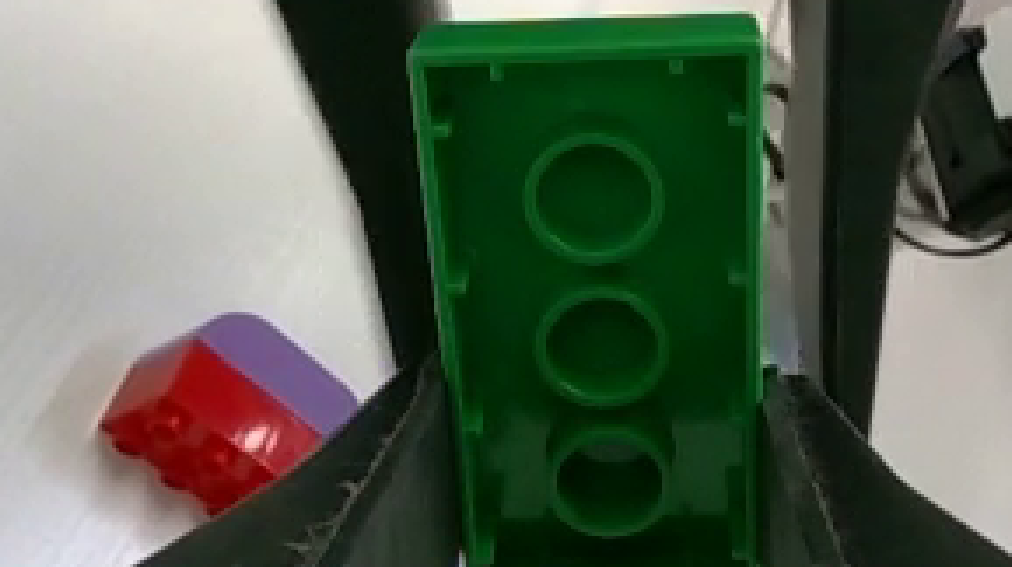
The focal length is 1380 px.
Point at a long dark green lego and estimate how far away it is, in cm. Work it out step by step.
Position in the image: (593, 141)
Edge pixels: (438, 322), (756, 311)
Size in pixels = √((756 - 438)² + (322 - 311)²) = 318 px
Physical size ≈ 3.1 cm
Depth = focal length · physical size / size in pixels = 1380 · 3.1 / 318 = 13.5 cm
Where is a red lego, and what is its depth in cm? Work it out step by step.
Position in the image: (218, 439)
Edge pixels: (167, 481), (248, 376)
Size in pixels = √((248 - 167)² + (481 - 376)²) = 133 px
Physical size ≈ 3.6 cm
Depth = focal length · physical size / size in pixels = 1380 · 3.6 / 133 = 37.4 cm
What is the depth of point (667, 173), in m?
0.131
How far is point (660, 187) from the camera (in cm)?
12.8
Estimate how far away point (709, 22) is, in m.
0.127
